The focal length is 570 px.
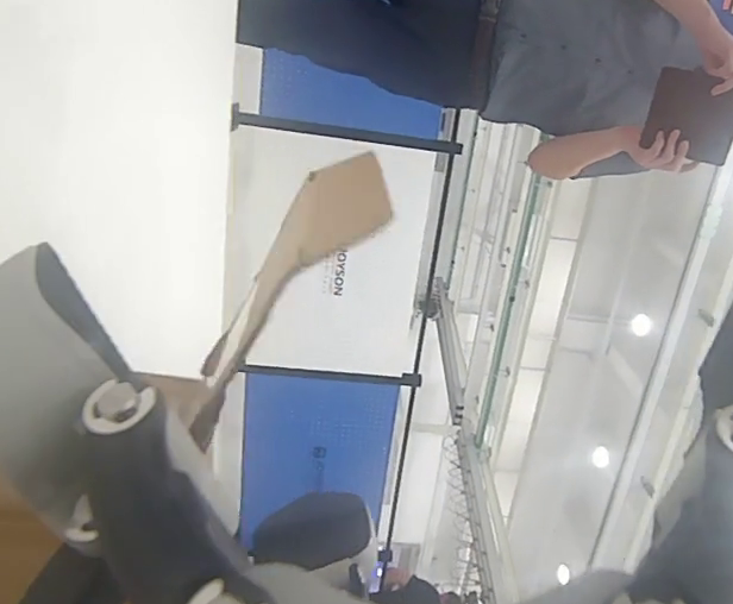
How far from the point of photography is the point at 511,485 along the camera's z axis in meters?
6.279

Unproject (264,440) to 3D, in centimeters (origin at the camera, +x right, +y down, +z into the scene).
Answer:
(-63.0, 86.5, 377.0)

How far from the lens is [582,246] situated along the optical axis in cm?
494.5

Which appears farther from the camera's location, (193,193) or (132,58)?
(193,193)

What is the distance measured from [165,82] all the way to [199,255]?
161 millimetres

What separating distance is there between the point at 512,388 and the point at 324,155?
140.71 inches

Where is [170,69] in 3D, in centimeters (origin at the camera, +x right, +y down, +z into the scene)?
(-11.5, -13.7, 34.0)

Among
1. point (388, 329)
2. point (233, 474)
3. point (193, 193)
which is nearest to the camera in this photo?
point (193, 193)

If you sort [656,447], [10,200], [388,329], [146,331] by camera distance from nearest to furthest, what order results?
[10,200] < [146,331] < [388,329] < [656,447]

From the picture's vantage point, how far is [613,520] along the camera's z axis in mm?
5246

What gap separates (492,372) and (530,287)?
100.7 centimetres

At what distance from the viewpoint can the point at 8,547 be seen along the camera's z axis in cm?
13.4

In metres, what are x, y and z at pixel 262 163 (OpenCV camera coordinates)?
(-0.559, -0.750, 3.121)

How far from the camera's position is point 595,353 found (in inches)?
210.71

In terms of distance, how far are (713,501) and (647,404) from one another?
5.171m

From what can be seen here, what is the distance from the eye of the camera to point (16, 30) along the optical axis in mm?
194

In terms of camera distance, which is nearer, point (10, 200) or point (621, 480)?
point (10, 200)

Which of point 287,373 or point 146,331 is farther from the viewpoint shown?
point 287,373

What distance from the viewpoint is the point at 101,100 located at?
0.870 ft

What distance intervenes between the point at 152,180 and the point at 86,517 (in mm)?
288

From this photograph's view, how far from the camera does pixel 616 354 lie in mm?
5115

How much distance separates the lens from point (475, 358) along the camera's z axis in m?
5.848

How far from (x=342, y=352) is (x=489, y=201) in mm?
2365
